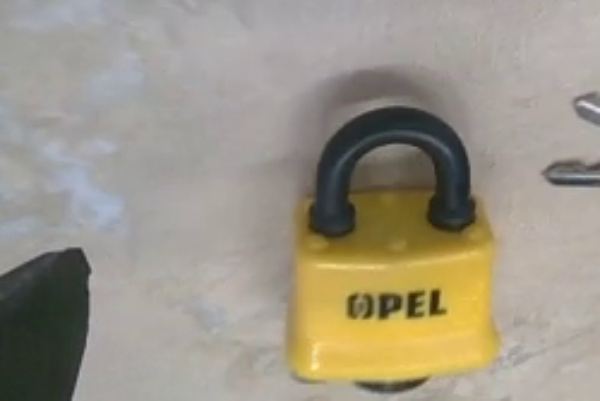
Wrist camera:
**Grasp planning: width of the padlock?
[a] 4cm [b] 2cm [c] 1cm**
a

**Please report the distance between the lens and the shackle.
[a] 19cm [b] 37cm [c] 72cm**
a

